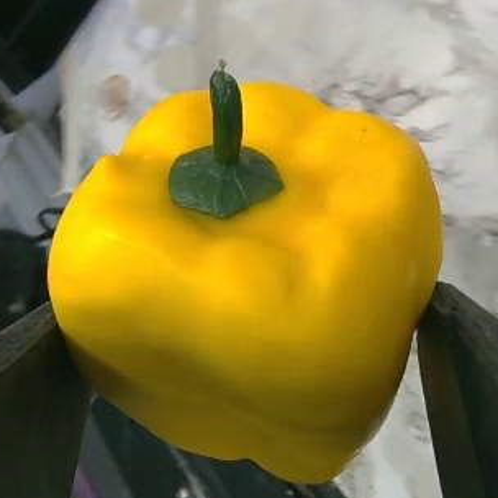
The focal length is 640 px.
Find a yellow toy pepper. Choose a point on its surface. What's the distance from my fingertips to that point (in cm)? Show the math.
Where the fingertips would meet: at (268, 297), depth ≈ 14.9 cm
Yellow toy pepper: at (256, 274), depth ≈ 10.0 cm
Forward = object depth - fingertip depth = 10.0 - 14.9 = -4.9 cm
Right of the fingertips ≈ 0.0 cm
Down from the fingertips ≈ -1.0 cm
Straight-line distance = √(forward² + right² + down²) = √((-4.9)² + 0.0² + (-1.0)²) = 5.0 cm
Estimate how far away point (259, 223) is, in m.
0.107
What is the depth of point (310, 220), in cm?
10.8
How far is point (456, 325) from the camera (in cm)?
11.5
